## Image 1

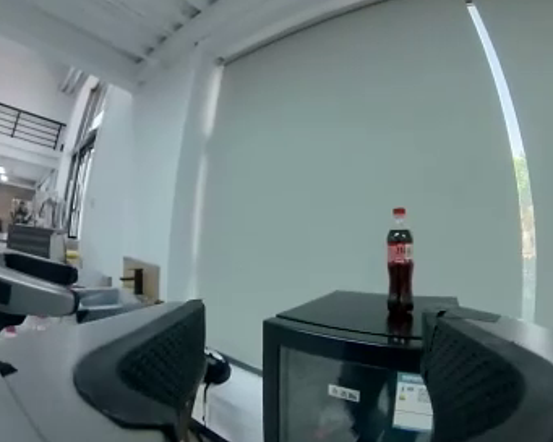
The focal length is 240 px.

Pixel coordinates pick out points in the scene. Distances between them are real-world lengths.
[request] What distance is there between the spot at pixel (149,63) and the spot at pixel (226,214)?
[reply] 173 centimeters.
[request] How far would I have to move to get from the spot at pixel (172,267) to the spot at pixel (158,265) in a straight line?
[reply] 13 centimeters.
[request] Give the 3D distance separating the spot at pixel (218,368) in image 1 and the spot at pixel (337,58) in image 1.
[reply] 179 centimeters.
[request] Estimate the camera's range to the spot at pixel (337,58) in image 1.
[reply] 109 centimeters.
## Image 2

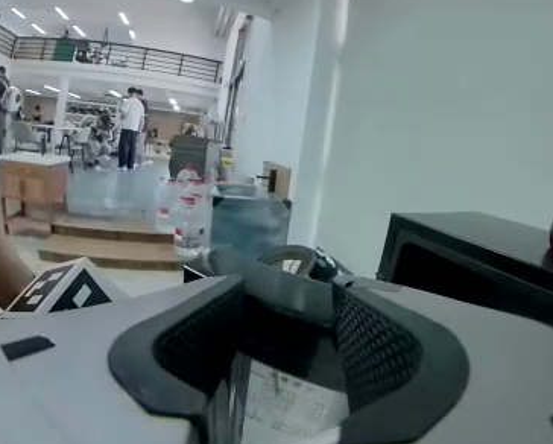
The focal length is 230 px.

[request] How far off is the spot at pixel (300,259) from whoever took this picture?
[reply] 121 centimeters.
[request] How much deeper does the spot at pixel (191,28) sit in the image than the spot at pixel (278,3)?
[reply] 237 centimeters.
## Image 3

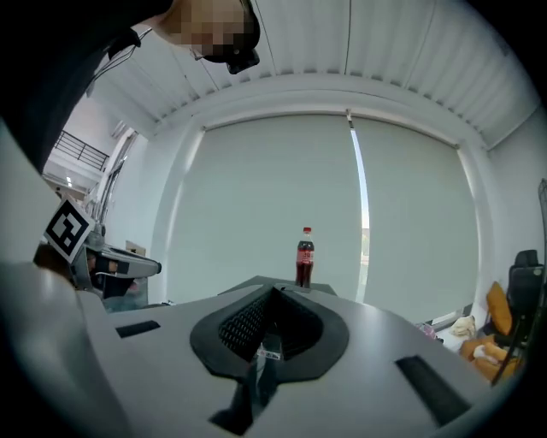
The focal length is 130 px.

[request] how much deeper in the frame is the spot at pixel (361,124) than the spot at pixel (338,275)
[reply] 17 centimeters.
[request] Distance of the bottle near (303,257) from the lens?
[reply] 41 centimeters.
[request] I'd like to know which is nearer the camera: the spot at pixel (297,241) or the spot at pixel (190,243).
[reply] The spot at pixel (297,241).
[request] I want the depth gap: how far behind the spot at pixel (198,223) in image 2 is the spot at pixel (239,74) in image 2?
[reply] 247 centimeters.
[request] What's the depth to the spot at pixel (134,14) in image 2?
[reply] 346 centimeters.
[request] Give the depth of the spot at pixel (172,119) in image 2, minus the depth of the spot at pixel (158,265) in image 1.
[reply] 330 centimeters.
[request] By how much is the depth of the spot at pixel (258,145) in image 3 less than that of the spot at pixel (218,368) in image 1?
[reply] 18 centimeters.
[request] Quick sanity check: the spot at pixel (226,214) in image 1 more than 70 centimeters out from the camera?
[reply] Yes.
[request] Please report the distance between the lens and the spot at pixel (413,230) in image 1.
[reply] 86 centimeters.
